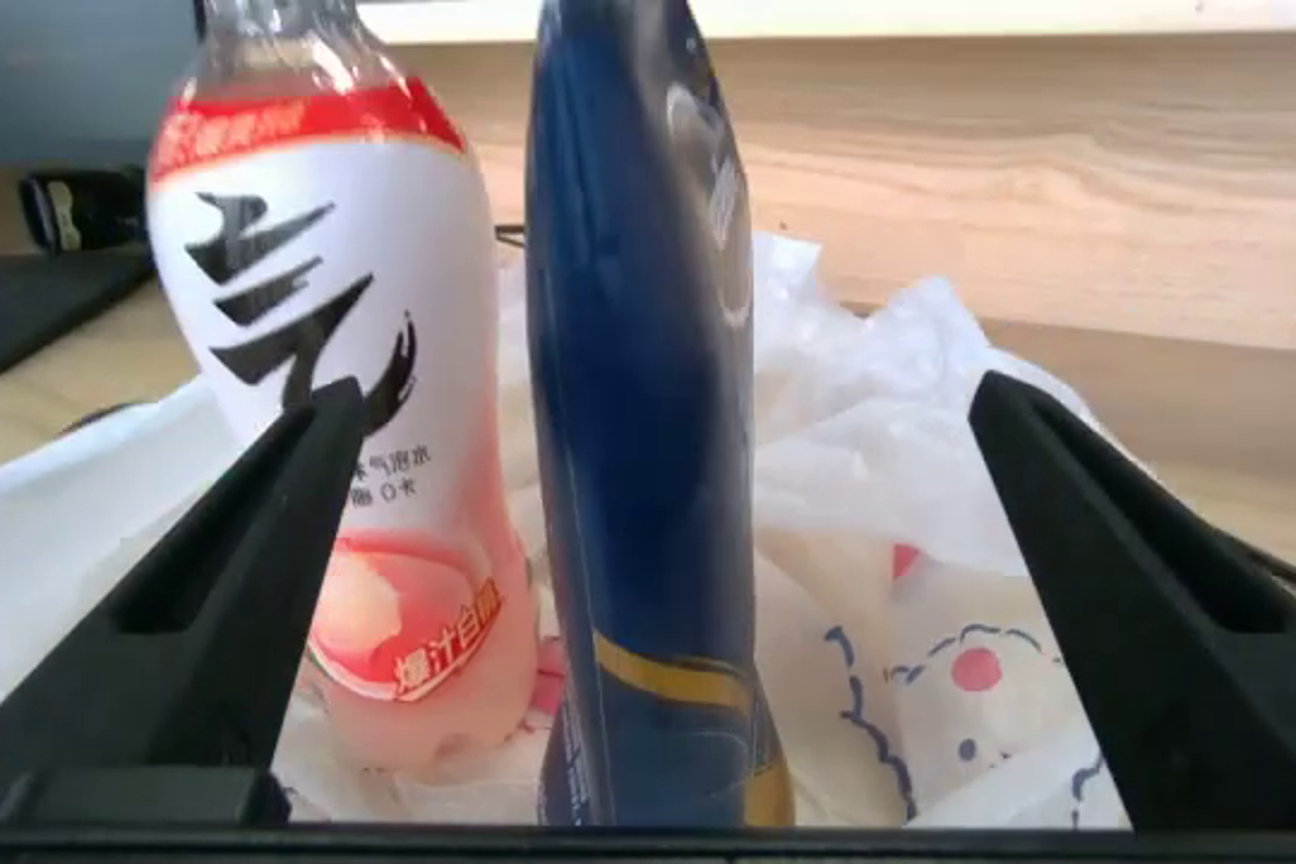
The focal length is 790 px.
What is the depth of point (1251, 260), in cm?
36.3
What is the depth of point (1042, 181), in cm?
38.0
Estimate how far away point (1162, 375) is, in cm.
36.1
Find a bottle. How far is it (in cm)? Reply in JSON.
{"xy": [318, 190], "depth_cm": 10.8}
